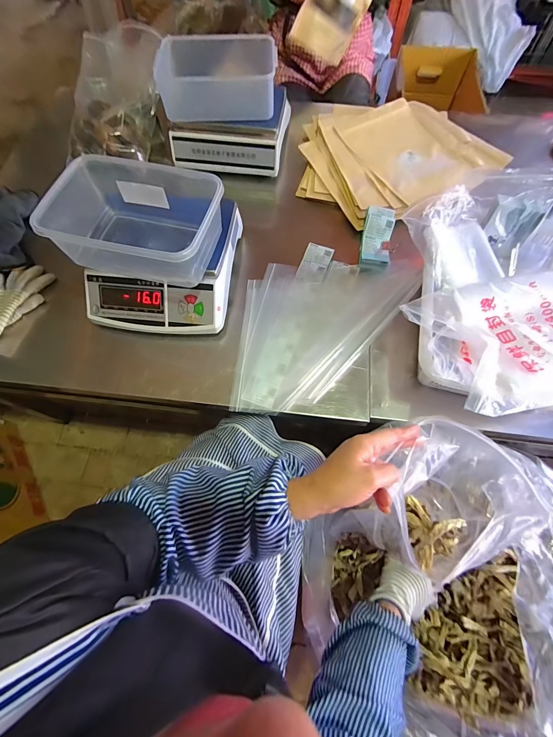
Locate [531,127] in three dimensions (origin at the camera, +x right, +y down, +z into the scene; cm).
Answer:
(132.5, -125.2, 160.7)

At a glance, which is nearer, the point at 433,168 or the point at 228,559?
the point at 228,559

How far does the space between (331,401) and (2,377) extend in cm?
69.7

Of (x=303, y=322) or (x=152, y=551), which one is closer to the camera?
(x=152, y=551)

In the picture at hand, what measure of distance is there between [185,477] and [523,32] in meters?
2.343

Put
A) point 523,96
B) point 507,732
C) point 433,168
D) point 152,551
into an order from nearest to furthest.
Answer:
point 152,551, point 507,732, point 433,168, point 523,96

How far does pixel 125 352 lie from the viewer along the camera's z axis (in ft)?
2.209

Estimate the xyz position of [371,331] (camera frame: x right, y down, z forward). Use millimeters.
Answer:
(181, -69, 586)

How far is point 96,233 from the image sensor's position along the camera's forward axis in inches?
24.08

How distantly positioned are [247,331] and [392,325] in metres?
0.308

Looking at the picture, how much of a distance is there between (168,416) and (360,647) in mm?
893

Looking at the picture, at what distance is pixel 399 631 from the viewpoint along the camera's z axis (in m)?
0.496

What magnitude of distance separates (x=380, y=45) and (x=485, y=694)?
242.6cm

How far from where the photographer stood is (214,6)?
1214 mm

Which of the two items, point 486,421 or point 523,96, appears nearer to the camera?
point 486,421

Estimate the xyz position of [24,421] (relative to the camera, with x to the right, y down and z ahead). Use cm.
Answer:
(-95.4, 20.1, 117.0)

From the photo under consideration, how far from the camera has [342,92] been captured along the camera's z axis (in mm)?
1066

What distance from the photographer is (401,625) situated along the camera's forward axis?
504 mm

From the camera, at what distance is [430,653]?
577 millimetres

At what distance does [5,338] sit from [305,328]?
63.4 centimetres

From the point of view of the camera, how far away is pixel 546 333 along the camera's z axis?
0.509 m

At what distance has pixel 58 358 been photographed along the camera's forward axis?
70.6cm

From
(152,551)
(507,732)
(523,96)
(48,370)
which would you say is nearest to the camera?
(152,551)
